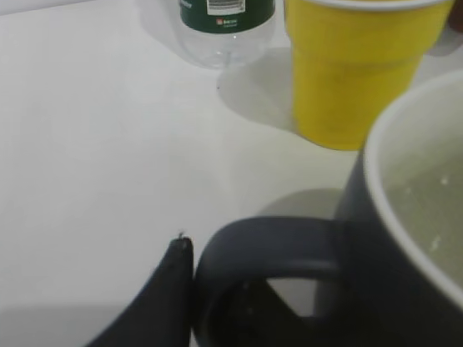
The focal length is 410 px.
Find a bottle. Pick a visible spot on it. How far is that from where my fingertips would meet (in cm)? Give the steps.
Where the fingertips would meet: pixel (205, 281), depth ~ 12.0 cm
Bottle: pixel (226, 9), depth ~ 21.8 cm
Forward = object depth - fingertip depth = 21.8 - 12.0 = 9.8 cm
Right of the fingertips ~ 1.3 cm
Down from the fingertips ~ -11.5 cm
Total distance = sqrt(forward**2 + right**2 + down**2) = sqrt(9.8**2 + 1.3**2 + (-11.5)**2) = 15.2 cm
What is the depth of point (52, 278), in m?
0.16
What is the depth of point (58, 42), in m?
0.29
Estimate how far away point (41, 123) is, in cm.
22.6
